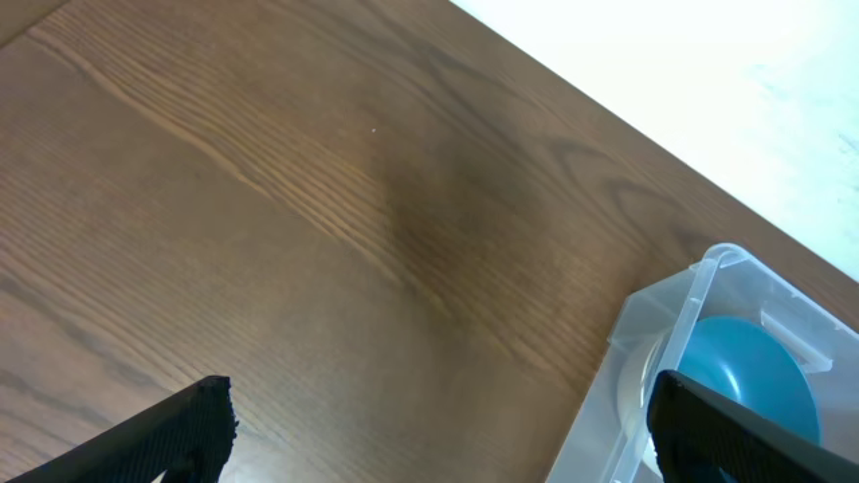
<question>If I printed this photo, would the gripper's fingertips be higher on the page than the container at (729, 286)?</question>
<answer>No</answer>
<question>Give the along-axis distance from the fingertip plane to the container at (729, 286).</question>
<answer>11.0 in</answer>
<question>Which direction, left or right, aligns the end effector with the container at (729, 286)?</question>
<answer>Right</answer>
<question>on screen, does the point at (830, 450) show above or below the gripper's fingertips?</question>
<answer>Below</answer>
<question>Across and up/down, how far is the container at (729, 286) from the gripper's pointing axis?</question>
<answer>Right by 11.1 in / down by 5.7 in</answer>
